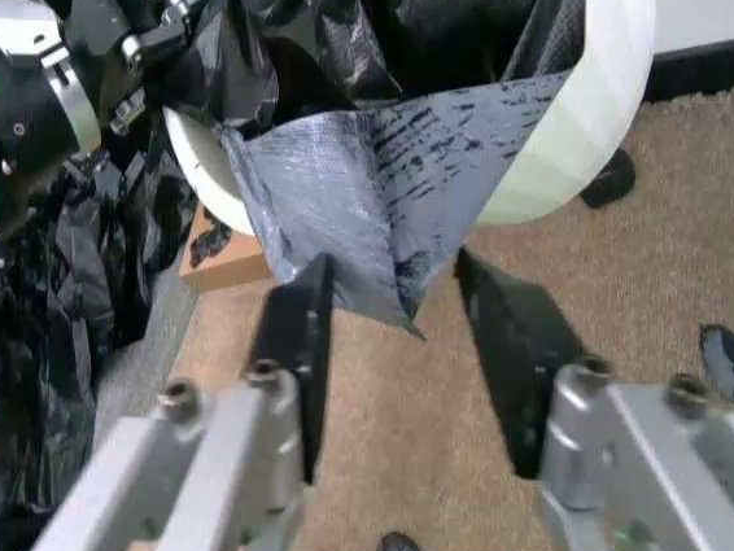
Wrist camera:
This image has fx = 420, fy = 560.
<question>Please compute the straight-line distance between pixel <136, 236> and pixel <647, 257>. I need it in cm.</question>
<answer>99.5 cm</answer>
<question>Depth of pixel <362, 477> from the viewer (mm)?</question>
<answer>557 mm</answer>
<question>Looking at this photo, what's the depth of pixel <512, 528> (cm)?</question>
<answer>45.5 cm</answer>
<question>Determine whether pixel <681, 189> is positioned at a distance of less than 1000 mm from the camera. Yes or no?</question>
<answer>yes</answer>
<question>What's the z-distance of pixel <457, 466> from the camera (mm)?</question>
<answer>508 mm</answer>
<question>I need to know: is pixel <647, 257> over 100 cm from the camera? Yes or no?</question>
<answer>no</answer>
